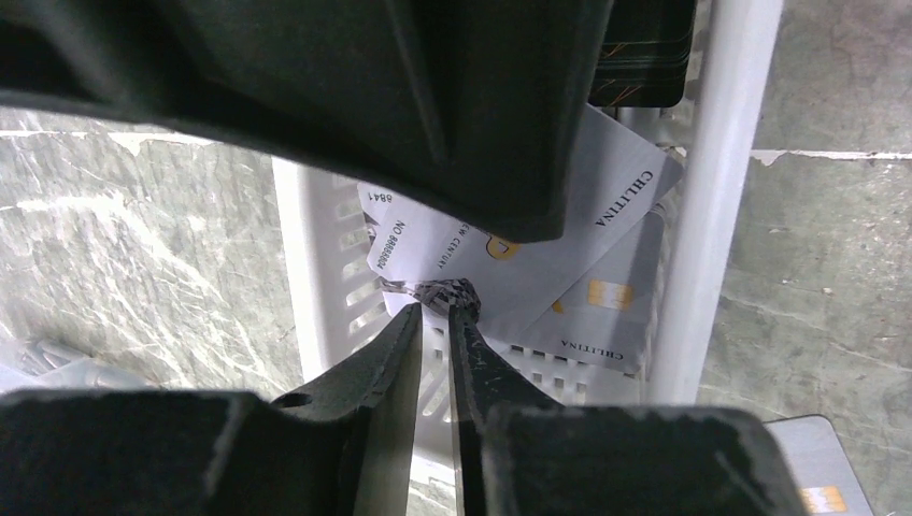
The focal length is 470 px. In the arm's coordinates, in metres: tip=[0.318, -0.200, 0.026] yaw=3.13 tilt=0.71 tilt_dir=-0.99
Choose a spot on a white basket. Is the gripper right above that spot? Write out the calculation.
White basket: pixel (337, 300)
Spot straight below the gripper: (444, 308)
Gap right in the image: about -0.030 m
Gap up in the image: about 0.004 m
Image right, in the arm's axes = (cos(yaw), sin(yaw)) = (cos(3.13), sin(3.13)) = (-1.000, 0.012)
Image up, in the arm's axes = (-sin(yaw), cos(yaw)) = (-0.012, -1.000)
Move = gap right * image right + gap up * image up = -0.030 * (-1.000, 0.012) + 0.004 * (-0.012, -1.000) = (0.030, -0.004) m
Target = tip + move = (0.318, -0.200) + (0.030, -0.004) = (0.348, -0.204) m
Distance to move = sqrt(0.030^2 + (-0.004)^2) = 0.030 m
Lined up (within 0.02 m)? 0.030 >= 0.02, so no
